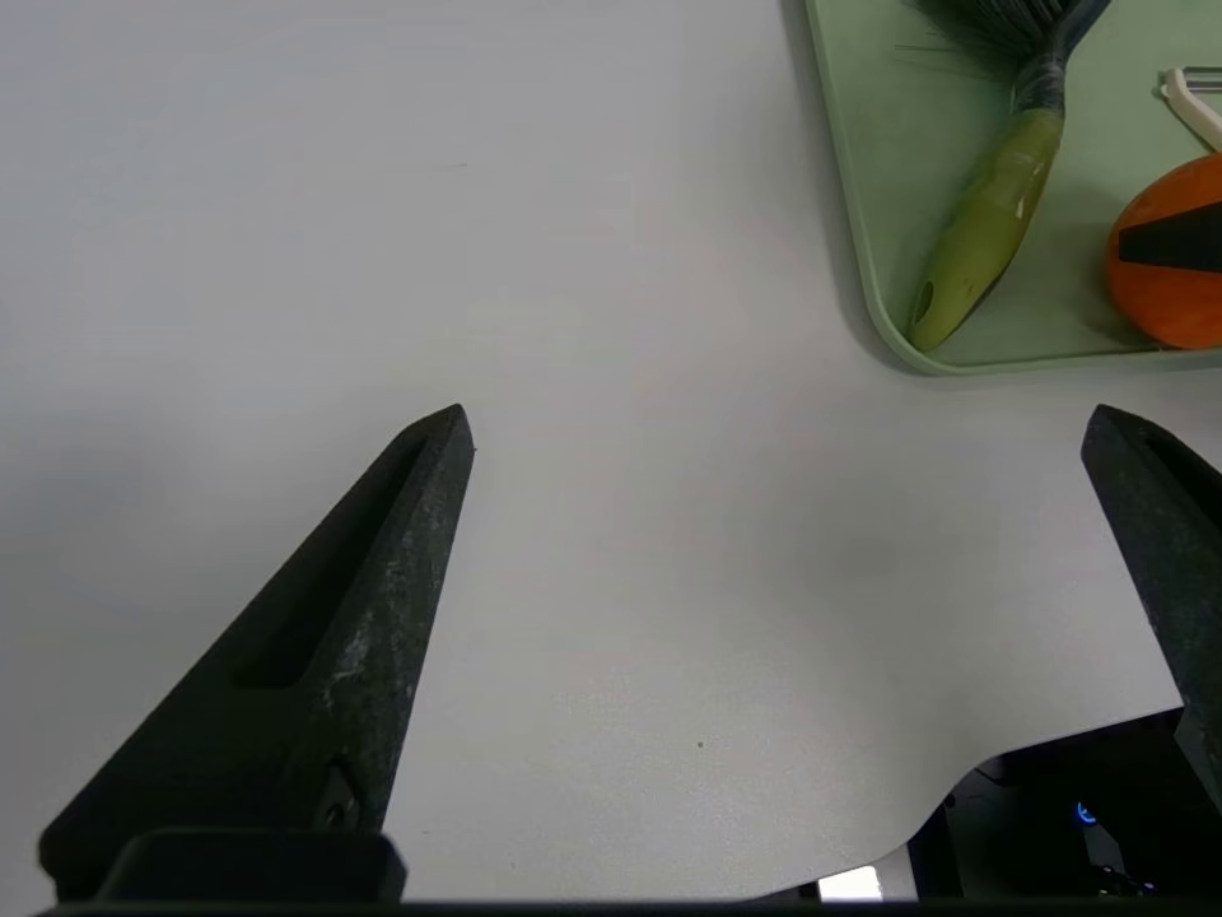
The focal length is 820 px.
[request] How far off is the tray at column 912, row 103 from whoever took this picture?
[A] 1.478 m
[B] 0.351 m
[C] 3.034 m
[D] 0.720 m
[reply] [B]
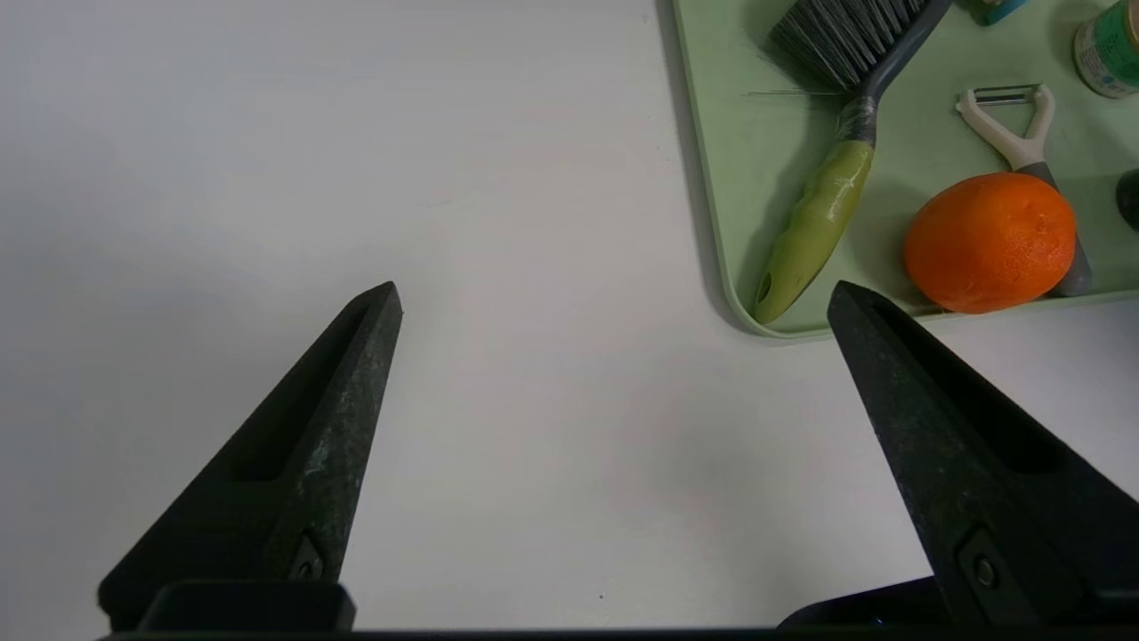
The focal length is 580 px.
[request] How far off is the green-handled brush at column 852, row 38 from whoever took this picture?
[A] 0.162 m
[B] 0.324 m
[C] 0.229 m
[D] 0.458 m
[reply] [B]
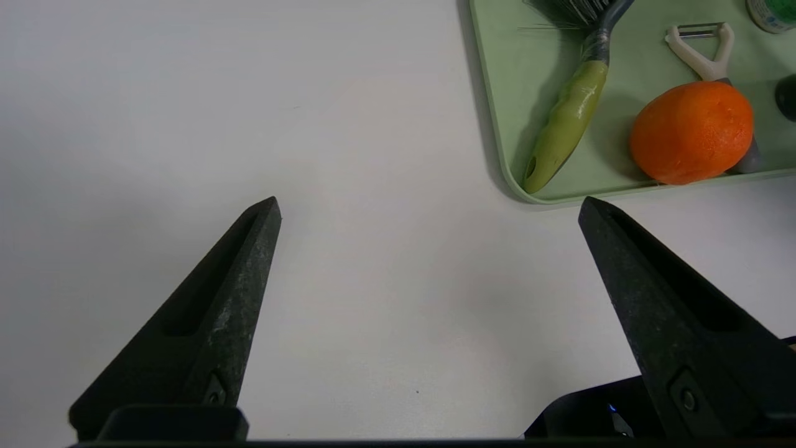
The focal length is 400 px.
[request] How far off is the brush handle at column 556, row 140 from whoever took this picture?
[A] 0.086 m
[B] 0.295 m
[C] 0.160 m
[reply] [B]
